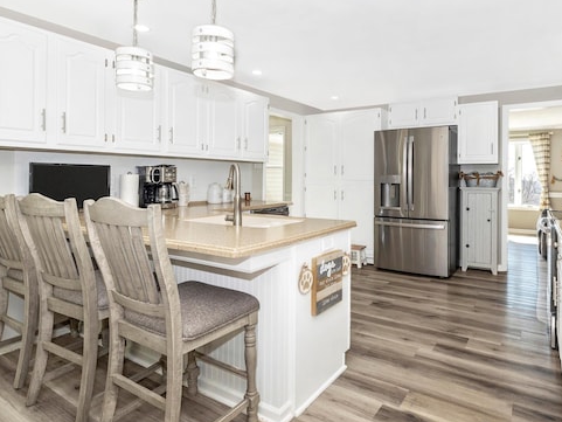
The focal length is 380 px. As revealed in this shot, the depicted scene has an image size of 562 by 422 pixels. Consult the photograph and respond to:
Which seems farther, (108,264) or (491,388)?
(491,388)

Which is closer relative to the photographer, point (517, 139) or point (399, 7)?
point (399, 7)

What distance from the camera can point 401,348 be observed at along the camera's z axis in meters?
2.65

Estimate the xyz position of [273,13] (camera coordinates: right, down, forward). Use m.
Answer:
(-0.05, -1.40, 2.63)

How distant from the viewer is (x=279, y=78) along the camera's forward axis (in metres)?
4.31

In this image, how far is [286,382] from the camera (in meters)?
1.92

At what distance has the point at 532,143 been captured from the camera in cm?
765

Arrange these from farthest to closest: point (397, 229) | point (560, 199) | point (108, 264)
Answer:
point (560, 199) > point (397, 229) > point (108, 264)

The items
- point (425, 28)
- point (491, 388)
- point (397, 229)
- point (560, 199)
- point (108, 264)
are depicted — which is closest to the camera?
point (108, 264)

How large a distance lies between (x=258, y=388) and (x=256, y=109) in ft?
10.3

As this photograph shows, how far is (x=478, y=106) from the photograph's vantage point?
4.55m

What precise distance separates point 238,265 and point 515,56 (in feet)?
11.1

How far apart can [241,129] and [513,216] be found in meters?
6.76

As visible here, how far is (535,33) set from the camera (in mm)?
2801

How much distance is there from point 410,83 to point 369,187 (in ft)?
4.81

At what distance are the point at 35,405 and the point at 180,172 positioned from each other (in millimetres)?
2314

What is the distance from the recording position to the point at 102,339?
267 cm

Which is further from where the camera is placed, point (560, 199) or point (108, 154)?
point (560, 199)

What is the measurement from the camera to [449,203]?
442 cm

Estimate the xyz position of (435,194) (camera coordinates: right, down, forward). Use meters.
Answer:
(1.85, -0.20, 4.41)

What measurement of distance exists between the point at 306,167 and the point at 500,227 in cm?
275

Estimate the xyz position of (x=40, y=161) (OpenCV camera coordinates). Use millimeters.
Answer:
(-1784, -373, 2949)

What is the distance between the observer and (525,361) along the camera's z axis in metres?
2.41
